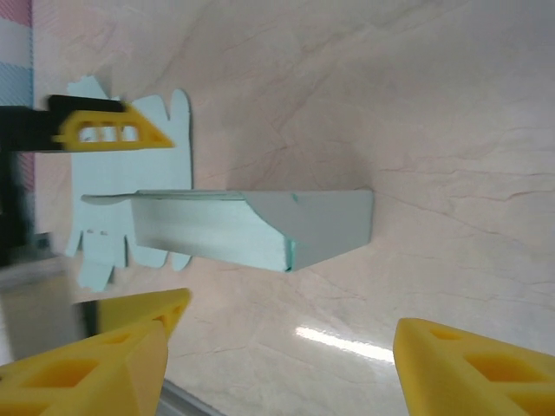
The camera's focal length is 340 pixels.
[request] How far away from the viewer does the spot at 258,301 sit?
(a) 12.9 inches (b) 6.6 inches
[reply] (a)
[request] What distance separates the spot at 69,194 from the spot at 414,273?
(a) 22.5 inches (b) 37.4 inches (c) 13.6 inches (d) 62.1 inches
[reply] (a)
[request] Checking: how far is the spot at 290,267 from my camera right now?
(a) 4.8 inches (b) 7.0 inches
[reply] (b)
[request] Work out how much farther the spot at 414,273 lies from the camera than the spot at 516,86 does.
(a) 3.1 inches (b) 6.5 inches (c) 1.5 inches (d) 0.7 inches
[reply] (c)
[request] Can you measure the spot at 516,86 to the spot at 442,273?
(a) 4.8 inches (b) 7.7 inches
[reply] (a)
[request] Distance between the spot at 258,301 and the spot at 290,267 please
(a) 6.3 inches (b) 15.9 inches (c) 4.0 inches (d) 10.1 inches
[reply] (a)
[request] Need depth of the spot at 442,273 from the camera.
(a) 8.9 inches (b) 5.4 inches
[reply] (a)
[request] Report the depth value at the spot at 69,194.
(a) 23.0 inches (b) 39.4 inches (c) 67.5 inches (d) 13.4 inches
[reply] (a)
